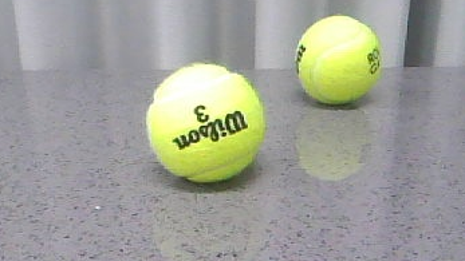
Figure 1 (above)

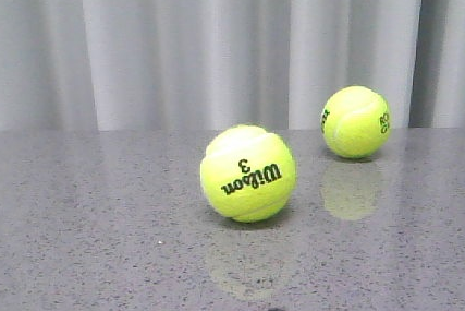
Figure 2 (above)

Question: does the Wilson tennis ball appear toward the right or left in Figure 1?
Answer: right

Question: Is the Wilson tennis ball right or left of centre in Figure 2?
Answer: right

